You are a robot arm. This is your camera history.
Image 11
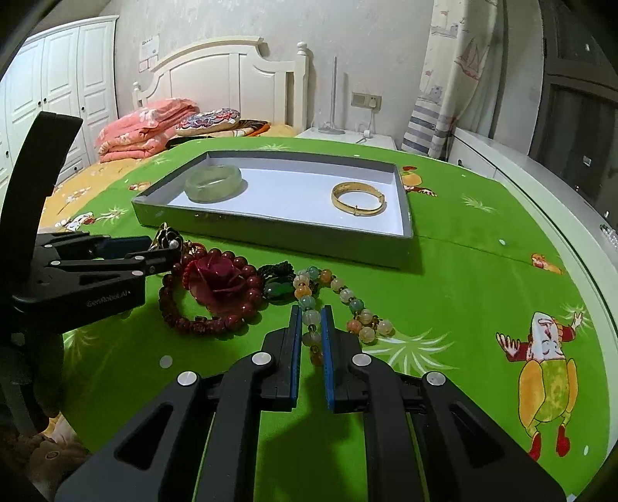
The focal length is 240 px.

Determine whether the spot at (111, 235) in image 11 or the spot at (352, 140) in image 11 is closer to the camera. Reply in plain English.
Checking the spot at (111, 235) in image 11 against the spot at (352, 140) in image 11, the one with less depth is the spot at (111, 235) in image 11.
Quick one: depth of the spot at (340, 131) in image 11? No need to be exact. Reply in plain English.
The spot at (340, 131) in image 11 lies at roughly 1.22 m from the camera.
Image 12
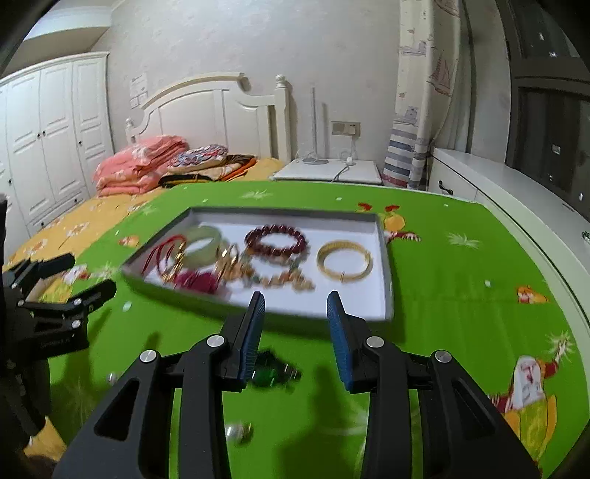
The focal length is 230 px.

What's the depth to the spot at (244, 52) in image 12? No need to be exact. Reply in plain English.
The camera is separated from the spot at (244, 52) in image 12 by 1.06 m.
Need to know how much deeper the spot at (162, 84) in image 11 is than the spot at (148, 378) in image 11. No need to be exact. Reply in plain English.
From the viewpoint, the spot at (162, 84) in image 11 is farther than the spot at (148, 378) in image 11 by approximately 1.11 m.
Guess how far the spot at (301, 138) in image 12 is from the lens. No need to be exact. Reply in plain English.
The spot at (301, 138) in image 12 appears at a camera distance of 1.33 m.
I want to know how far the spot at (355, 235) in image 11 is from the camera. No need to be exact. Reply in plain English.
The distance from the camera to the spot at (355, 235) in image 11 is 0.17 m.
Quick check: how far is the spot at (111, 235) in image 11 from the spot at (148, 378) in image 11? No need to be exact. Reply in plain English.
Straight-line distance, the spot at (111, 235) in image 11 to the spot at (148, 378) in image 11: 0.21 m.
